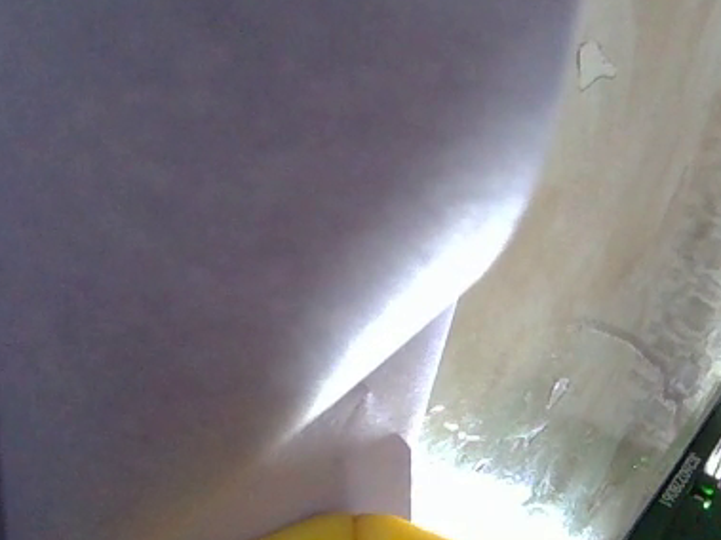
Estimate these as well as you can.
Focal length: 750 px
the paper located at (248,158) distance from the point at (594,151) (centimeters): 7.9
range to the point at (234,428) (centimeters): 7.2
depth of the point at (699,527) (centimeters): 34.2
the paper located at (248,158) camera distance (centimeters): 6.0
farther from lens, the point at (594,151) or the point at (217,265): point at (594,151)
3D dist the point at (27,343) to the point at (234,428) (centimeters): 2.6
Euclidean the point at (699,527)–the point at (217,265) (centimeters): 34.7
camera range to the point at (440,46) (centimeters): 7.6
